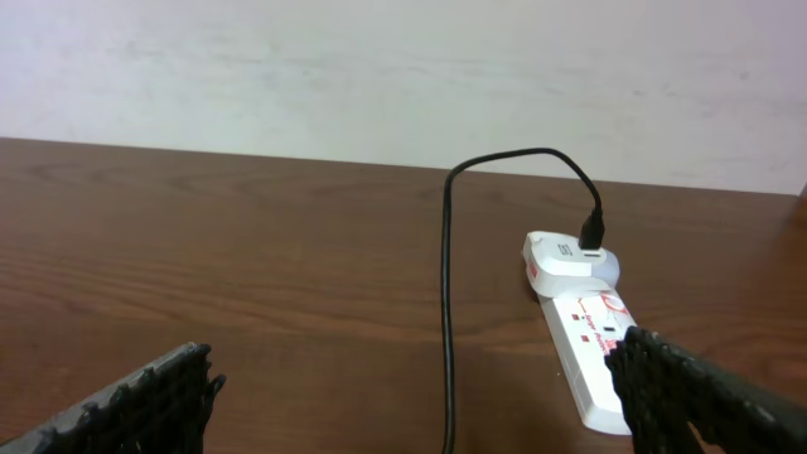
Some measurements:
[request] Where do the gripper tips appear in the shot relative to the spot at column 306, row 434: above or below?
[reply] Above.
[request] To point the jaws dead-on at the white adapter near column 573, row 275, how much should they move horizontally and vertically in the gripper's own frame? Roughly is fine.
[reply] Right by 14 centimetres / down by 10 centimetres.
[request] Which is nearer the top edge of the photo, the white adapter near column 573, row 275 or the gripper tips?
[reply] The white adapter near column 573, row 275.
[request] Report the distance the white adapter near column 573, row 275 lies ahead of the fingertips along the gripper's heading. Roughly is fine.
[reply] 21 centimetres.
